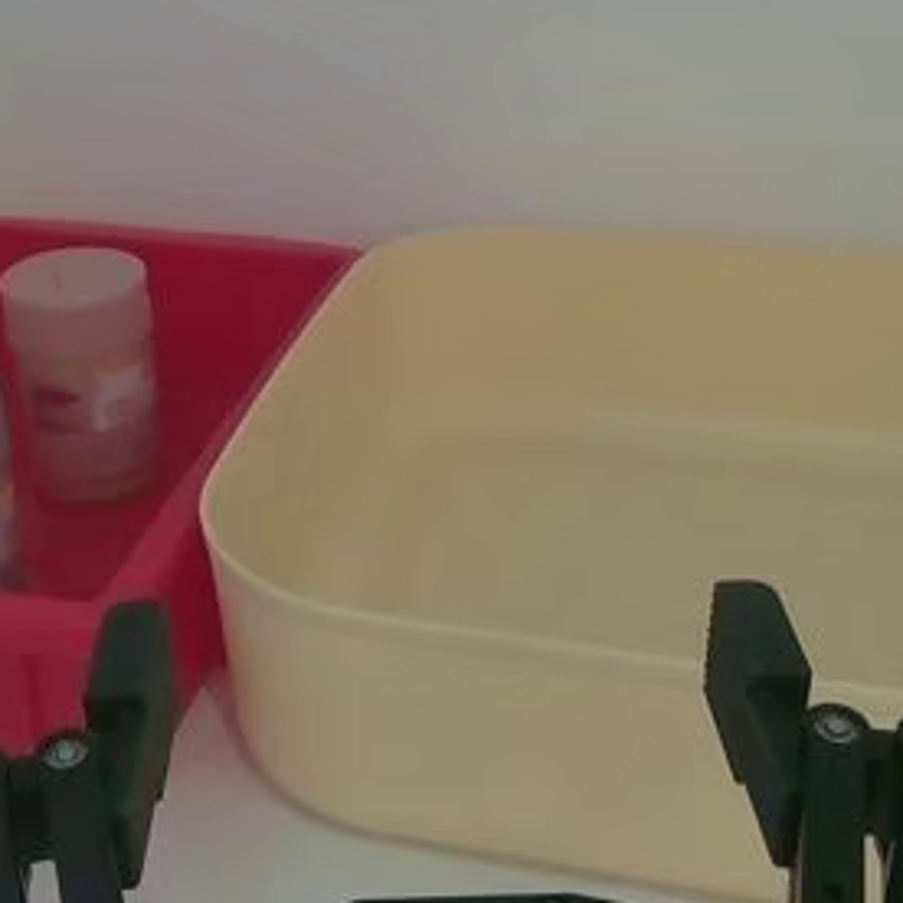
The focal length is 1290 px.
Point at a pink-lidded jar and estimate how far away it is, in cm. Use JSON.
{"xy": [76, 309], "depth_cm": 42.3}
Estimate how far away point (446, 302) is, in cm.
50.1
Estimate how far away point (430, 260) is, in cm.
49.5
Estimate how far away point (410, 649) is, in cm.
28.0
